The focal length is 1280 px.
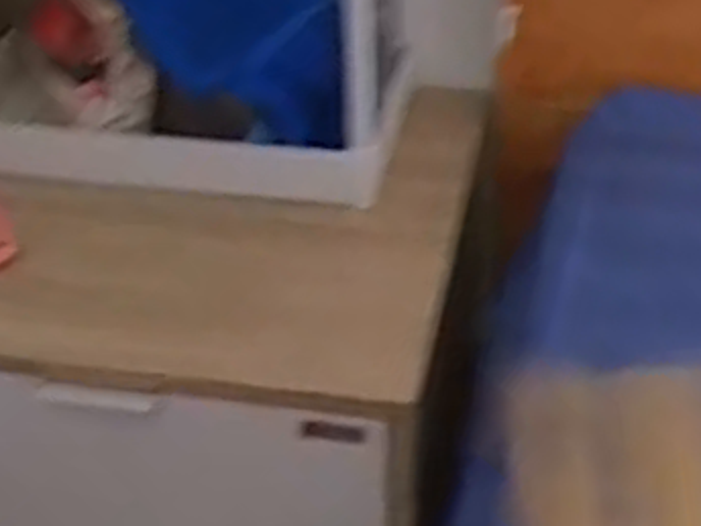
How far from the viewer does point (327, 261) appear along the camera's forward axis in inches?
36.37

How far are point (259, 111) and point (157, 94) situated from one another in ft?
0.287

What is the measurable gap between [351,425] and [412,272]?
129mm

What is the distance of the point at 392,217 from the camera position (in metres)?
0.934

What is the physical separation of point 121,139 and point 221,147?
0.263 ft

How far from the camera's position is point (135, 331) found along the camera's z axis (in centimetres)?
88.7

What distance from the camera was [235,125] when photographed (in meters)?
0.917

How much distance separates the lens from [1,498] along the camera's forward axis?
1.116 m

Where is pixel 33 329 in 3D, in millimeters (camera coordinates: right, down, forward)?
(-217, 45, 882)

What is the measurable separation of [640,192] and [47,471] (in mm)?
584

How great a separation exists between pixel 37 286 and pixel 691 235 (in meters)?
0.449

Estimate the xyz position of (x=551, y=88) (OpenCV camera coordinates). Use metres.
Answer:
(0.156, -0.136, 0.988)

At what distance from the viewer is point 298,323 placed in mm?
892

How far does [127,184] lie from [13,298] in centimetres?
14.1

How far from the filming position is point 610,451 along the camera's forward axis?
67.8 cm

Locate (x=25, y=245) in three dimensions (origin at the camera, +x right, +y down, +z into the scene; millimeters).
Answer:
(-236, -13, 931)

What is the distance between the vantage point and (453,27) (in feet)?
3.698

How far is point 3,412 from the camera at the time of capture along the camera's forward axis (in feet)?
3.471
